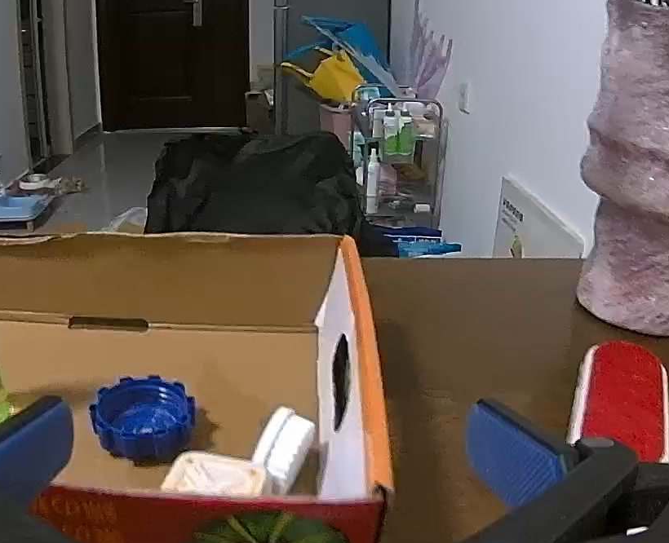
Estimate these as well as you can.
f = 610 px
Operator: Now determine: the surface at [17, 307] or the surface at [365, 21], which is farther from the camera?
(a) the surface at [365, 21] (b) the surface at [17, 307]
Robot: a
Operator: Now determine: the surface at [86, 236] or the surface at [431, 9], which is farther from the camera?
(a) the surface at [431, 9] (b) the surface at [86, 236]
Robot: a
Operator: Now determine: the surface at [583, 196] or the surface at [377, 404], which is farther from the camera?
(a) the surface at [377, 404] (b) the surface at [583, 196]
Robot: b
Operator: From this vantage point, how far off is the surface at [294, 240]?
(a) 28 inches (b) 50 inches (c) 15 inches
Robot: c
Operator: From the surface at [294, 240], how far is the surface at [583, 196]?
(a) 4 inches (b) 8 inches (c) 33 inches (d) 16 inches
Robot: c
